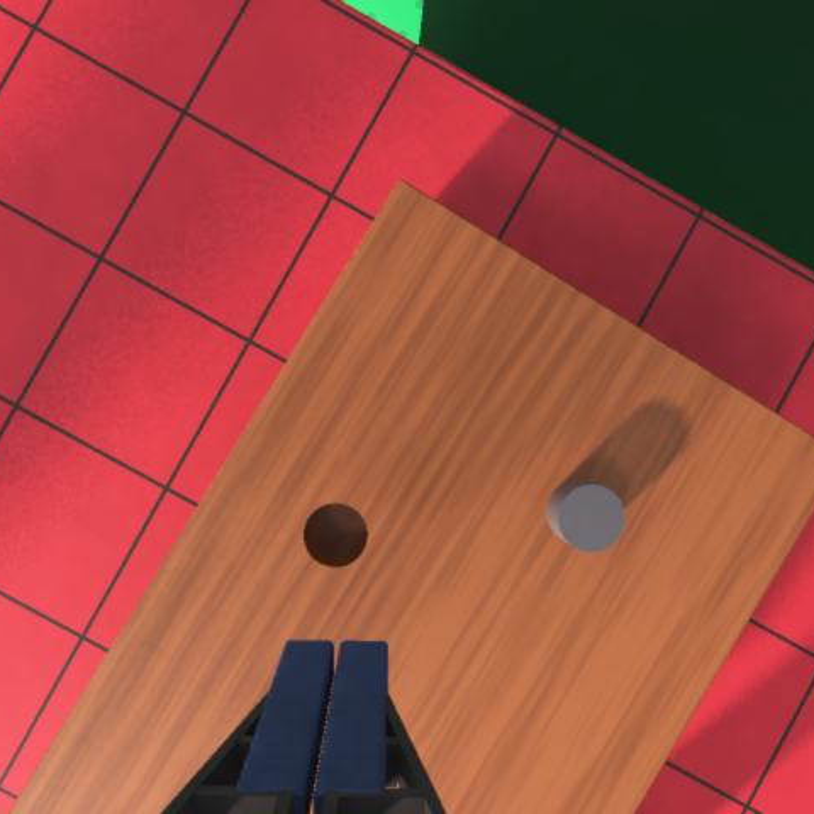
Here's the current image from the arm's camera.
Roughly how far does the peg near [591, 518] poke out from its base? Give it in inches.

0.4

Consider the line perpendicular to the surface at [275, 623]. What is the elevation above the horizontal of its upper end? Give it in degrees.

90

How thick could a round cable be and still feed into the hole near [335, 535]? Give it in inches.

0.6

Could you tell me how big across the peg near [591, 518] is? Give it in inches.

0.6

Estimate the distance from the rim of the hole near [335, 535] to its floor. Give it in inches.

0.5

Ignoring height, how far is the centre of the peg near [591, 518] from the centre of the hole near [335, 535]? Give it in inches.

2.4

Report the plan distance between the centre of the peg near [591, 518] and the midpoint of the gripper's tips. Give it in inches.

2.4

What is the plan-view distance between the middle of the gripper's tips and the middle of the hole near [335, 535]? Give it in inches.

0.6

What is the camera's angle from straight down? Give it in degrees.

2

